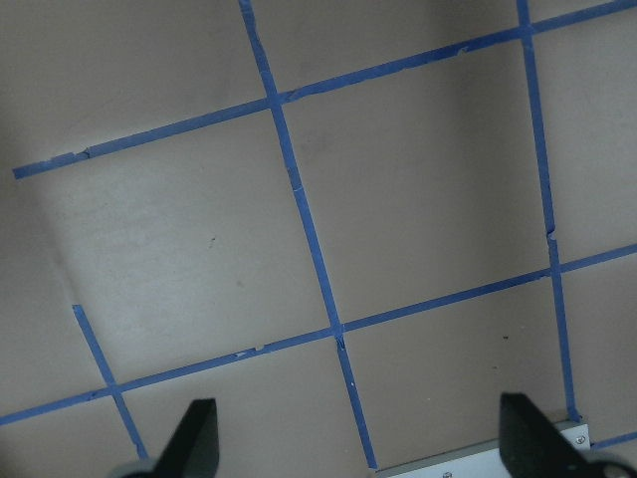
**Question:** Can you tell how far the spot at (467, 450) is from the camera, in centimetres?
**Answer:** 53.9 cm.

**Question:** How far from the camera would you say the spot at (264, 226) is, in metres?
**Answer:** 0.454 m.

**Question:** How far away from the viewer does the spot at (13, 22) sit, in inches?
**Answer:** 15.4 in.

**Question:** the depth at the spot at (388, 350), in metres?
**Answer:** 0.499 m.

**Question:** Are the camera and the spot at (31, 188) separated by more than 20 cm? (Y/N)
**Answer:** Y.

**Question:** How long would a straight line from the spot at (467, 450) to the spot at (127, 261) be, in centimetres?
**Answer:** 43.3 cm.

